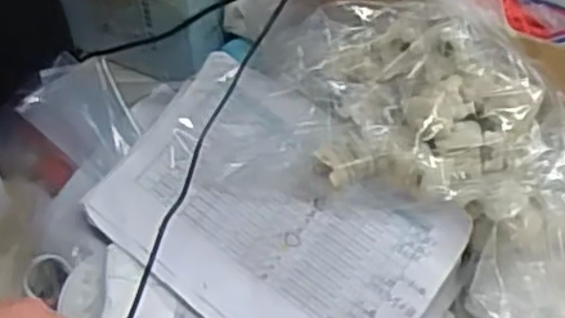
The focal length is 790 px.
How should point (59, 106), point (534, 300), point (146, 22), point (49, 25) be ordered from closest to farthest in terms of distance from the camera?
1. point (534, 300)
2. point (59, 106)
3. point (146, 22)
4. point (49, 25)

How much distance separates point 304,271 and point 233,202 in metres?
0.09

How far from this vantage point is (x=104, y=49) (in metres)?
0.94

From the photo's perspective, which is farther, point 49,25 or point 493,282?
point 49,25

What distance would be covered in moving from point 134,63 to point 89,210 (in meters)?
0.27

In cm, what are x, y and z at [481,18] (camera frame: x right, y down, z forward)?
(17.8, -12.5, 70.9)

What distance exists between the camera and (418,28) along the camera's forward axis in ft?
2.33

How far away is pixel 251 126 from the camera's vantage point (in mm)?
736

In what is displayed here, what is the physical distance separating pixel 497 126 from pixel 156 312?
1.107 feet

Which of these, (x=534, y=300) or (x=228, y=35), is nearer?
(x=534, y=300)

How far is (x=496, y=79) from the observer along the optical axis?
2.271 ft

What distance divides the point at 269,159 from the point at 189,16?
0.20m

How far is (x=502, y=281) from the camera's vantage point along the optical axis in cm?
67.2

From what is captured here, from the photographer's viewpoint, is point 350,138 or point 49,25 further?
point 49,25

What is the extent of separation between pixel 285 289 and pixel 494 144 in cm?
22.5

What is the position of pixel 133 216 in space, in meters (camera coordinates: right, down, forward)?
(-0.134, 0.052, 0.712)

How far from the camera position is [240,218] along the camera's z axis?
735 millimetres

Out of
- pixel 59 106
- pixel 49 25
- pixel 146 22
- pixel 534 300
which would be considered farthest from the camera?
pixel 49 25

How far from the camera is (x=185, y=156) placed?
74.1 cm

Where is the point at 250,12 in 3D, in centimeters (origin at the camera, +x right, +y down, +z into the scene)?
(-3.7, -16.7, 89.8)

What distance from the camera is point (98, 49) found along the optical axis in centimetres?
94.8

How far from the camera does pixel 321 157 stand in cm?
70.4

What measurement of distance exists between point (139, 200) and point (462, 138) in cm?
29.5
